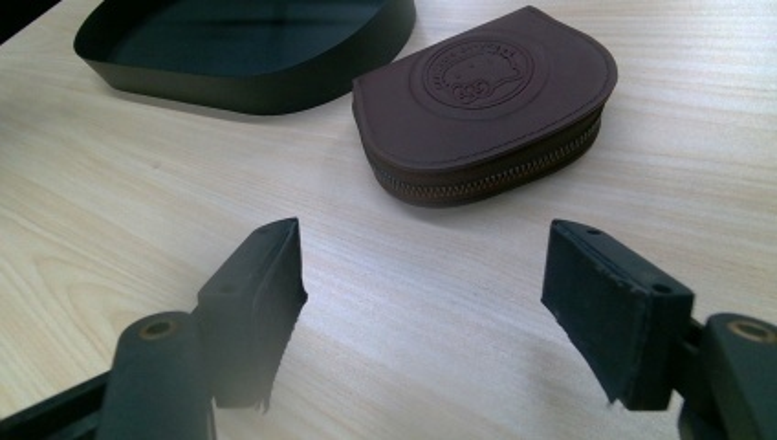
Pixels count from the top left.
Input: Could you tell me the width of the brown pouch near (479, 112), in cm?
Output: 10.8 cm wide.
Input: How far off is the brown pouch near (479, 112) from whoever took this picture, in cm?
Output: Its depth is about 16.2 cm.
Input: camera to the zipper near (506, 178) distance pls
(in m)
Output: Its depth is about 0.160 m.
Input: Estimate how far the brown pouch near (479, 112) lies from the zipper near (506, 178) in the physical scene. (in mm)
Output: That's roughly 29 mm.
